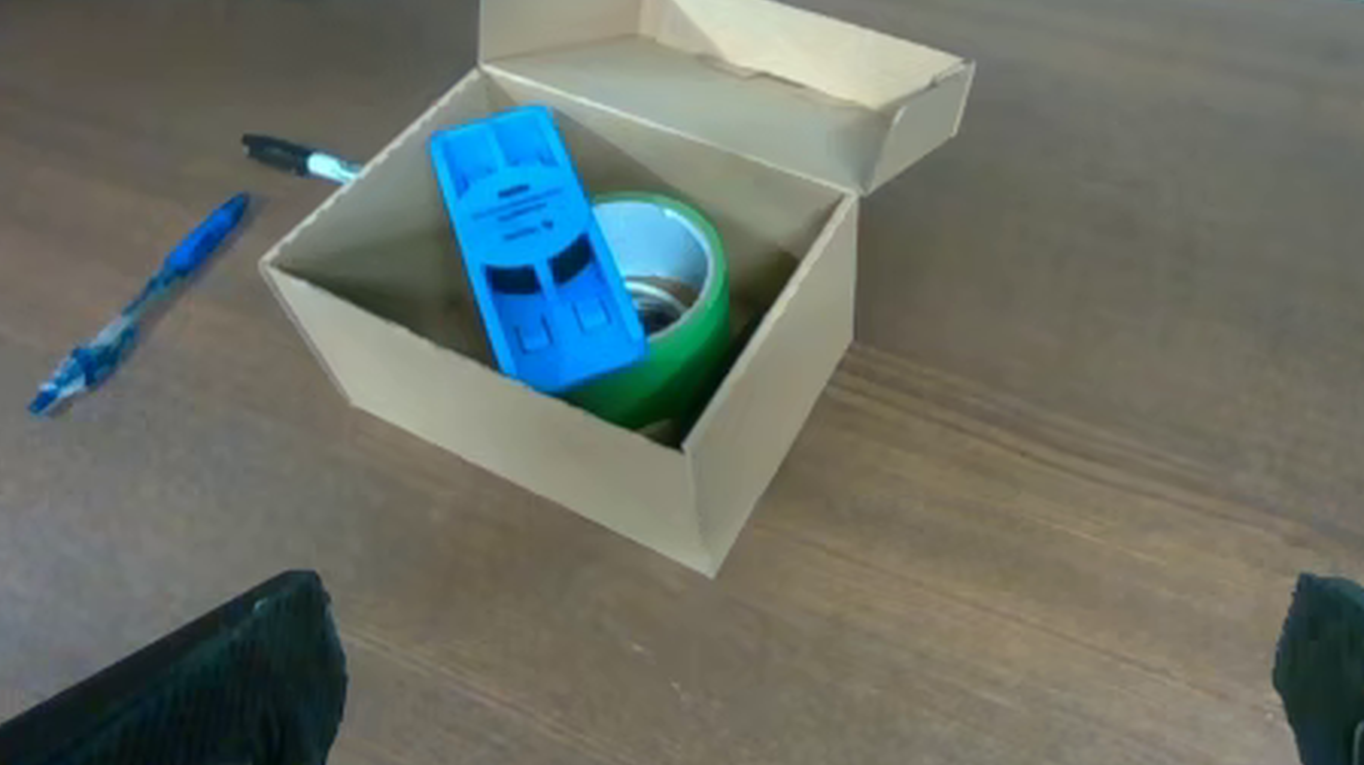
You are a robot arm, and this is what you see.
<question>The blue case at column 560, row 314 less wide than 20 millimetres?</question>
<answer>No</answer>
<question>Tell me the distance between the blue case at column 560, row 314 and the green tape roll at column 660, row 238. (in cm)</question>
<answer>Around 7.0 centimetres</answer>
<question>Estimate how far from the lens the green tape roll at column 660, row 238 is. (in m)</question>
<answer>Around 0.429 metres</answer>
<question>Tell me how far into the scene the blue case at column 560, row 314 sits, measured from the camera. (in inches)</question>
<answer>Around 14.7 inches</answer>
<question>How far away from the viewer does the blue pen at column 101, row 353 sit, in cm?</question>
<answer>Around 46.6 centimetres</answer>
